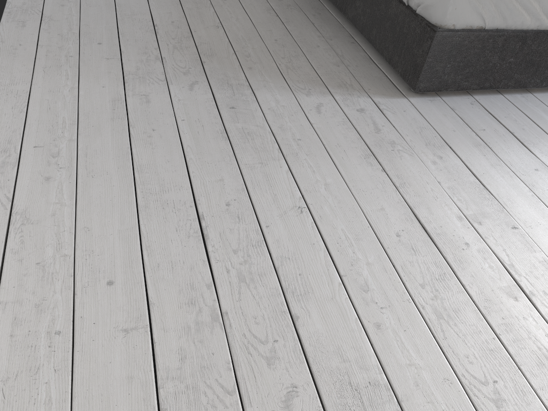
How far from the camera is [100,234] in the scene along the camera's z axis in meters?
1.33

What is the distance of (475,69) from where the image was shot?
83.3 inches

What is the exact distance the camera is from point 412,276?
4.47 ft

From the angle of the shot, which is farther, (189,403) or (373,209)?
(373,209)

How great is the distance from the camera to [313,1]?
292 centimetres

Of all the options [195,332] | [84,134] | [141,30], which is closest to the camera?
[195,332]

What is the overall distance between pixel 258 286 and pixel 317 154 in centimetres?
65

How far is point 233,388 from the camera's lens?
105 cm

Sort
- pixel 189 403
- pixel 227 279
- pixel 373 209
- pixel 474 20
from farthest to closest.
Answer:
pixel 474 20
pixel 373 209
pixel 227 279
pixel 189 403

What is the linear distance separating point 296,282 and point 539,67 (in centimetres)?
171

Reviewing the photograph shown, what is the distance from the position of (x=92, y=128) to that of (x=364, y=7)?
61.2 inches

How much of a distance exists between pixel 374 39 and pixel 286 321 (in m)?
1.71

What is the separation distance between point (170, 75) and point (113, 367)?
1.34 m

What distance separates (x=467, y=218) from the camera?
5.18ft

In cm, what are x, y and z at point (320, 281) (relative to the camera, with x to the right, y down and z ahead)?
(13, 21, 131)

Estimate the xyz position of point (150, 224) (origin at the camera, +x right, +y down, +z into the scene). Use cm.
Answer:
(-36, 6, 139)

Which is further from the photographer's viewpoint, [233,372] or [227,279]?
[227,279]

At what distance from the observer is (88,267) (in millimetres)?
1245

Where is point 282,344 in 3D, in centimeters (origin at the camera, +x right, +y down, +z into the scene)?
(2, 34, 115)

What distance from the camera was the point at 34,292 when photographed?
1171 mm

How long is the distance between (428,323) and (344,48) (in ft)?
5.38

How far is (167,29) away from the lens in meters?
2.36

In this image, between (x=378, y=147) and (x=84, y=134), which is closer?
(x=84, y=134)
